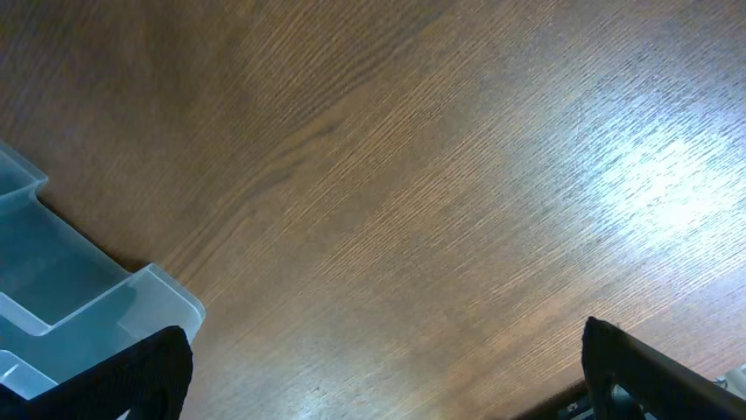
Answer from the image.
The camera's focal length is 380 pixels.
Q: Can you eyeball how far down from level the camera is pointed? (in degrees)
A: 67
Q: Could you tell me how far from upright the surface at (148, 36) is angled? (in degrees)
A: 90
